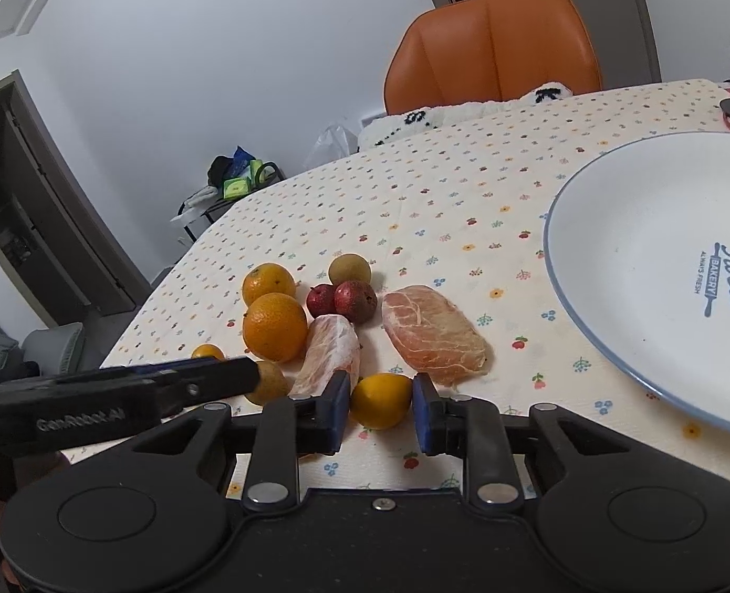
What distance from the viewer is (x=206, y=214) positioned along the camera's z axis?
1.98 m

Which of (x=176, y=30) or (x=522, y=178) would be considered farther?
(x=176, y=30)

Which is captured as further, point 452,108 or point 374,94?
point 374,94

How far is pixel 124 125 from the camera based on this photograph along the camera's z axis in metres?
1.88

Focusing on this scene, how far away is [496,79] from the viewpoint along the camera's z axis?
2.185ft

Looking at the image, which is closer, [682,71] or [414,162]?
[414,162]

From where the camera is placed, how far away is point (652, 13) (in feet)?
2.99

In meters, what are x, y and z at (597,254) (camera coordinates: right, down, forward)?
(0.111, -0.020, 0.163)

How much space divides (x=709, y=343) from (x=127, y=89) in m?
2.51

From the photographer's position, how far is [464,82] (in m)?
0.70

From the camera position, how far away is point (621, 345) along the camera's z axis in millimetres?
114

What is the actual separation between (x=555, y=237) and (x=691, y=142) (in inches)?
5.16

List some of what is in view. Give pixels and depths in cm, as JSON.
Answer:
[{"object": "white plate", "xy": [661, 234], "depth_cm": 16.4}, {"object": "small yellow citrus", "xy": [381, 401], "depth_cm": 14.0}]

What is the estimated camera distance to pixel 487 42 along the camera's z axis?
63.3 cm

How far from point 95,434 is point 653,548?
145 mm

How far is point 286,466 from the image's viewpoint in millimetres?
66

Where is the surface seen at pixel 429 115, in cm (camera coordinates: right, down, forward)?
(12.1, -34.6, 68.6)

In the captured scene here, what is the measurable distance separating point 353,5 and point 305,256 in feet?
4.96
